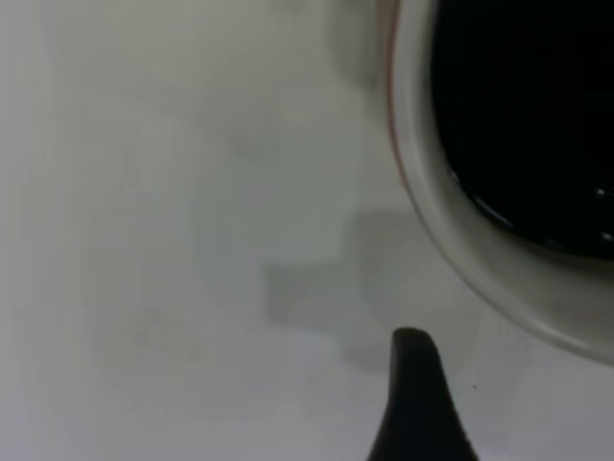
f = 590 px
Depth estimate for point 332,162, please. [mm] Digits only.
191

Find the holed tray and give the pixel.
Not in the image.

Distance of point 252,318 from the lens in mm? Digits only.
222

